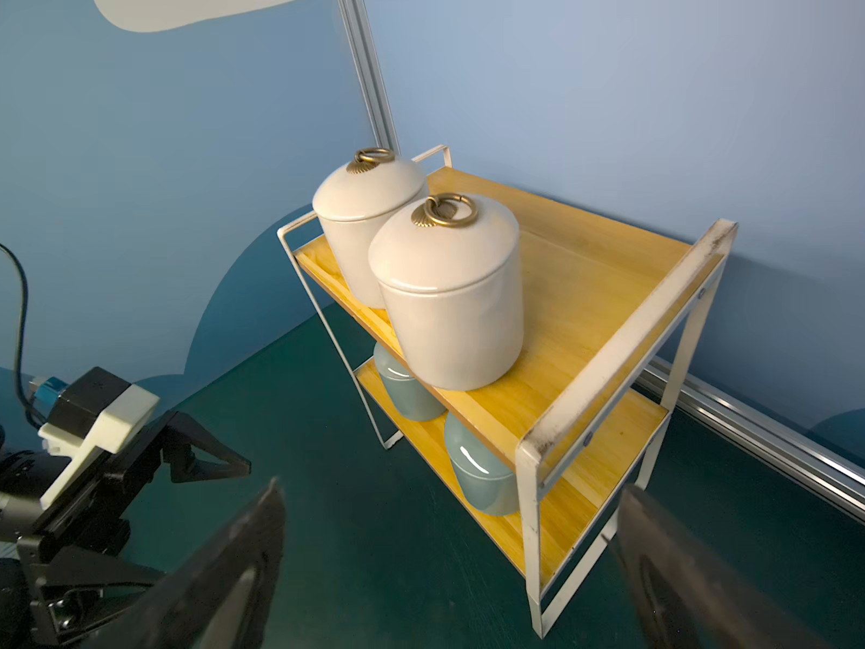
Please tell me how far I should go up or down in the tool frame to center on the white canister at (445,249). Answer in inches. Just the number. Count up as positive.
1.6
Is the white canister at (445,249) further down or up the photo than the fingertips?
up
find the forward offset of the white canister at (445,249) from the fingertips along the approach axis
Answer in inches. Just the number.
3.5
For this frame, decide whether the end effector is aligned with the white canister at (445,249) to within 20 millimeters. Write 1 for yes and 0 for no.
0
